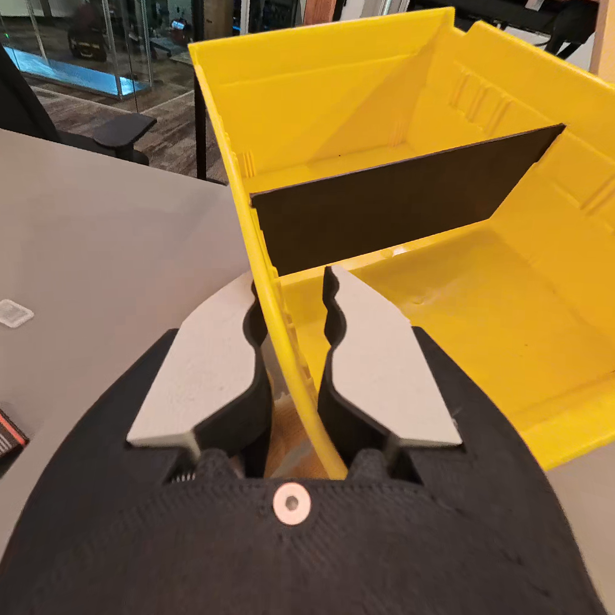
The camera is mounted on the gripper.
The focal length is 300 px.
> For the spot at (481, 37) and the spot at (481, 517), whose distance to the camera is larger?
the spot at (481, 37)
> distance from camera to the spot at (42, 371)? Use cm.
25.5 cm
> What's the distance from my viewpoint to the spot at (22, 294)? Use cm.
30.0 cm
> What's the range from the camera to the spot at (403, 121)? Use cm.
28.4 cm
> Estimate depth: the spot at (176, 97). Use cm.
311.8 cm
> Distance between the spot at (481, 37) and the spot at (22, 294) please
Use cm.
47.1 cm
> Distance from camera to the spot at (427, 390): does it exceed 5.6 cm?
yes
